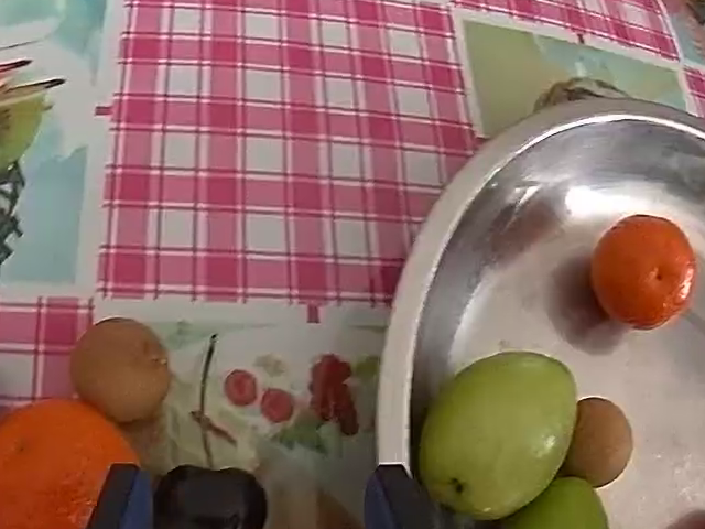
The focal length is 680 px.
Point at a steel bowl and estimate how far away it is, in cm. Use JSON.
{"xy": [520, 172], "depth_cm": 19.1}
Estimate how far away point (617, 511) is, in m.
0.188
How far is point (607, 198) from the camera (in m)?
0.217
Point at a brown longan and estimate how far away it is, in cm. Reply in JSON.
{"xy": [121, 367], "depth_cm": 16.0}
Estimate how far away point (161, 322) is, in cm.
18.8
